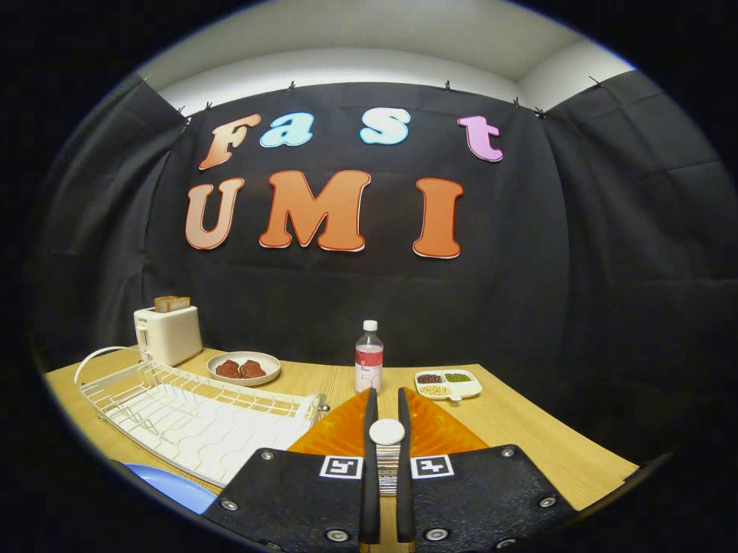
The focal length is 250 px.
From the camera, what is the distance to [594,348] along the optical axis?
1.777 feet

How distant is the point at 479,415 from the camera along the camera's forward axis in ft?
1.228

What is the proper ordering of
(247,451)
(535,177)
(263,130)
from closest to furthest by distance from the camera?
(247,451), (535,177), (263,130)

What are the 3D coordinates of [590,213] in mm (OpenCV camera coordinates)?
(758, -268, 593)

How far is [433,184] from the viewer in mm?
752

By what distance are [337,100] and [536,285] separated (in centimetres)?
111.7

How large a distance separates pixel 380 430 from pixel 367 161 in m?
0.845

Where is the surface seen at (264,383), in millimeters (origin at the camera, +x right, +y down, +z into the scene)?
(-247, 280, 497)

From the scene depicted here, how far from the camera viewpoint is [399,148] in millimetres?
758

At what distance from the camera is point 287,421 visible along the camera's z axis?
1.141 feet

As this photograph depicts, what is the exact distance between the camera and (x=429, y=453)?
0.063 metres

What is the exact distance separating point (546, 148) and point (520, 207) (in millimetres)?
373

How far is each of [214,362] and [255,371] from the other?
12.5cm

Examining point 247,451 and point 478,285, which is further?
point 478,285

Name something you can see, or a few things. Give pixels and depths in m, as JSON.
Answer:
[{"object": "bottle", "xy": [368, 358], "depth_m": 0.477}, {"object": "spoon", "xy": [387, 433], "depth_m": 0.077}, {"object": "dish rack", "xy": [193, 415], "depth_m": 0.290}, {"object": "light wooden counter", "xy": [540, 438], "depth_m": 0.250}, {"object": "orange plate", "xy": [436, 435], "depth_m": 0.075}]

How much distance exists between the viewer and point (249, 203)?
75.8 centimetres

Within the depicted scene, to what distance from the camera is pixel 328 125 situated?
30.36 inches
